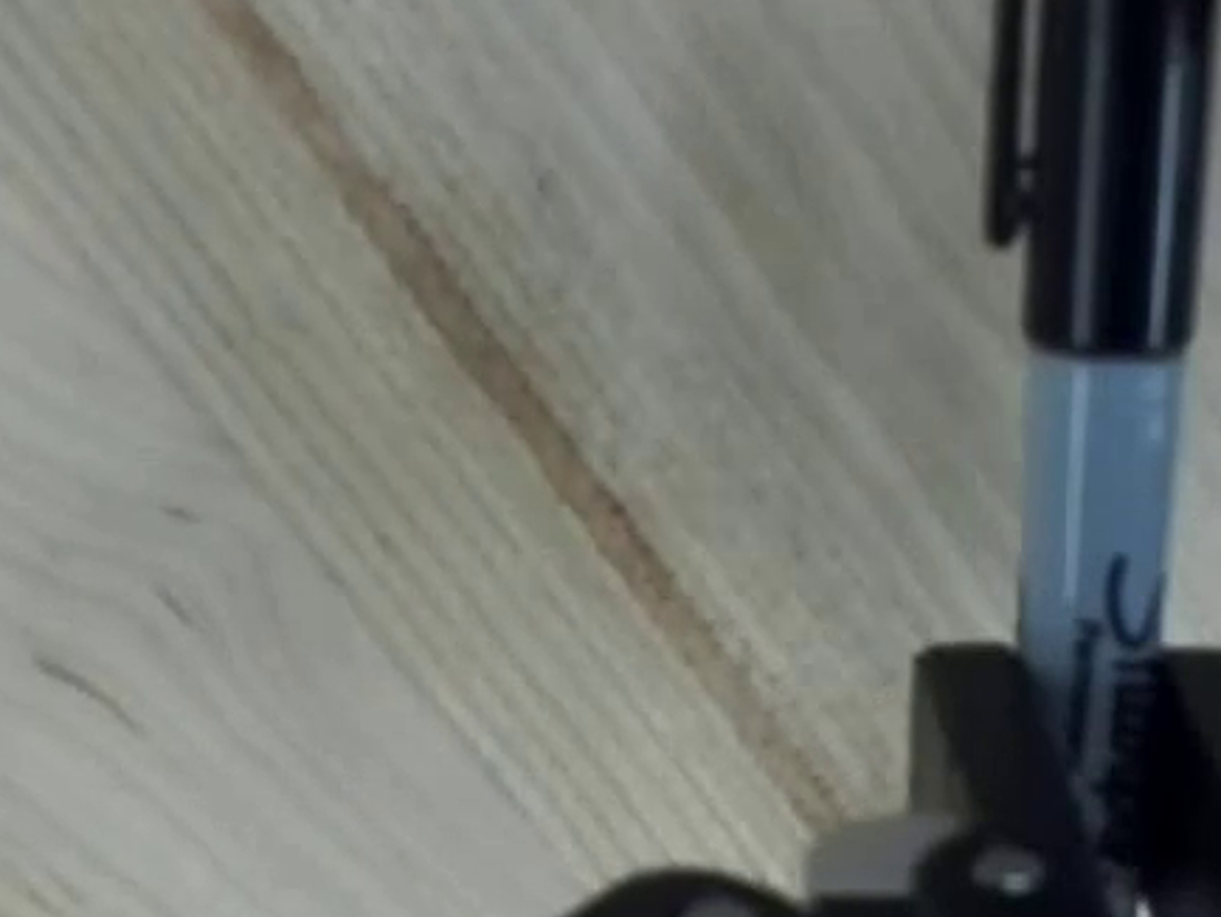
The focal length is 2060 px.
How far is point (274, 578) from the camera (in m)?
0.20
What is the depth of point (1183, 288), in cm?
15.0
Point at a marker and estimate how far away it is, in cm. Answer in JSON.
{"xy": [1101, 161], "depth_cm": 14.7}
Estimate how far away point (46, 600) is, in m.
0.20
